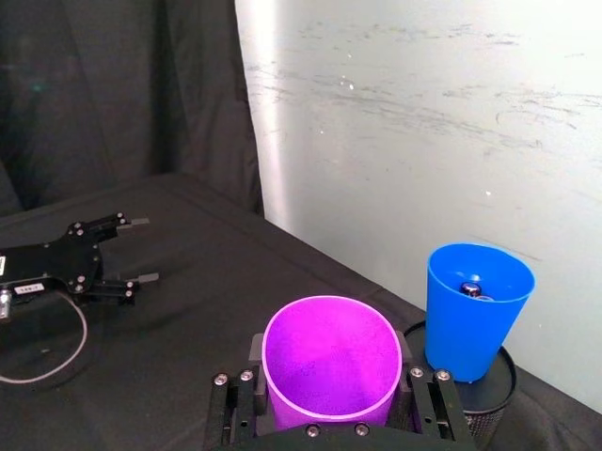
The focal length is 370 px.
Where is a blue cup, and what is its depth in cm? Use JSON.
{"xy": [467, 328], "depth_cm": 22.4}
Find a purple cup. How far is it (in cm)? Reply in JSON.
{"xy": [331, 351], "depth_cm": 17.3}
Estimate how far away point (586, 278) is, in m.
0.575
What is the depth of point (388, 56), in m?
0.690
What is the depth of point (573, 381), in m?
0.652
